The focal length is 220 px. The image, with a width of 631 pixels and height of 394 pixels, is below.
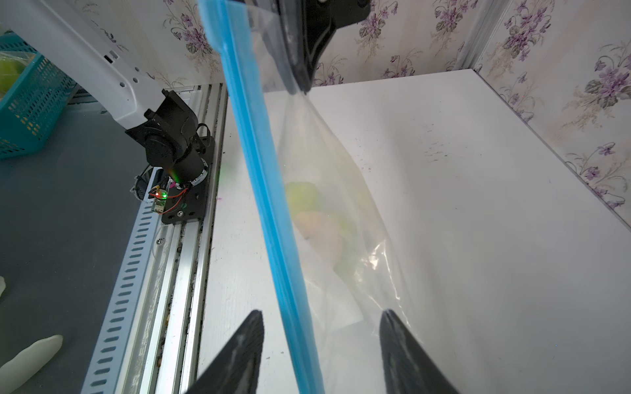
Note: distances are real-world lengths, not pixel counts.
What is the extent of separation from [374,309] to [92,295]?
0.420 meters

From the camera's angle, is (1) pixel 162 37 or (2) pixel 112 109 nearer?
(2) pixel 112 109

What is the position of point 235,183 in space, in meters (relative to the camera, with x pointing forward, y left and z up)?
(0.445, 0.163, 0.024)

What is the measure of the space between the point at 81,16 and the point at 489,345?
2.015 feet

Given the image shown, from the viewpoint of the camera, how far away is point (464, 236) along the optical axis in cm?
38.0

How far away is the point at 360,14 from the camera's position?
0.481 ft

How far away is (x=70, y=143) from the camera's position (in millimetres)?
506

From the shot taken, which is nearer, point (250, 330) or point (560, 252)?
point (250, 330)

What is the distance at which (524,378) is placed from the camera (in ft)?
0.903

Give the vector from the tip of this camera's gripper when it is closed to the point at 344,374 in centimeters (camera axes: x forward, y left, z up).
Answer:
(18.6, -3.4, -16.1)

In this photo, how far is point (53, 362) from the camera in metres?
0.289

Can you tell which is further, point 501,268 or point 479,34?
point 479,34

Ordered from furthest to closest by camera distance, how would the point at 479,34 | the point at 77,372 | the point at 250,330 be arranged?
the point at 479,34 → the point at 77,372 → the point at 250,330

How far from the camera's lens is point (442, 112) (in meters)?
0.564

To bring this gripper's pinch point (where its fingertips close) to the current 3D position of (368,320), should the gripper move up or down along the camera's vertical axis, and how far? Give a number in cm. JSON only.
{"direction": "down", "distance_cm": 11.4}

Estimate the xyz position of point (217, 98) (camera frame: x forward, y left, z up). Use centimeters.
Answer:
(59.4, 26.6, 24.5)

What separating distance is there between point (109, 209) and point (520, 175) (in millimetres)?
806

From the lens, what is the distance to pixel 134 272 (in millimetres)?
348

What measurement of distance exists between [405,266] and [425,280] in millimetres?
33

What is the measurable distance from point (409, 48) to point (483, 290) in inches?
23.81

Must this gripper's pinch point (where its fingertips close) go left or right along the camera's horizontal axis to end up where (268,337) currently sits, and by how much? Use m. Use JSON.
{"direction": "left", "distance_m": 0.067}

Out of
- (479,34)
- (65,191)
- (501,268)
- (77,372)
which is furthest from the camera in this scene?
(479,34)

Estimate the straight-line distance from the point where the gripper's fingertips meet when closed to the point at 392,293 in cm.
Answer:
27.4

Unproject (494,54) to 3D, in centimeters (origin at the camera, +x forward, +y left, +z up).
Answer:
(61.5, -49.5, 36.9)

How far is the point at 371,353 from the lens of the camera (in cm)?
29.2

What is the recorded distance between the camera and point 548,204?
0.414 meters

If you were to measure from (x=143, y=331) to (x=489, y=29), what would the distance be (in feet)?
3.226
